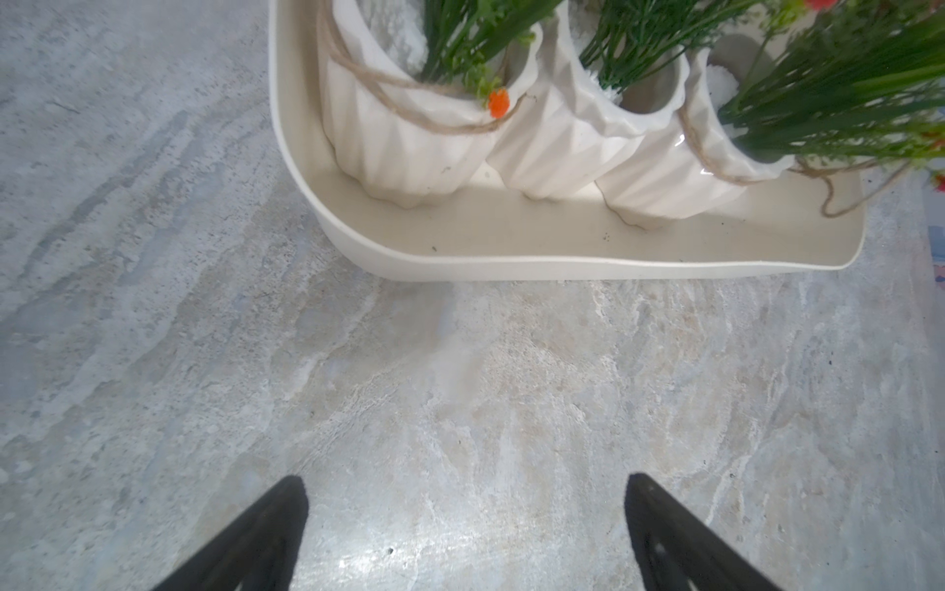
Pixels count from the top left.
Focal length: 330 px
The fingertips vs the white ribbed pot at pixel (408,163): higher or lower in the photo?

The fingertips are lower in the photo.

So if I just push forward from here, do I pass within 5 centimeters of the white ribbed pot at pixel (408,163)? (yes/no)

no

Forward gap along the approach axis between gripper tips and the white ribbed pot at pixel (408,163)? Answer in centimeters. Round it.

9 centimeters more.

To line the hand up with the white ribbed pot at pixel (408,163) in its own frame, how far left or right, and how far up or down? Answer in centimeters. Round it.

The gripper should go 2 centimeters to the left and 7 centimeters up.

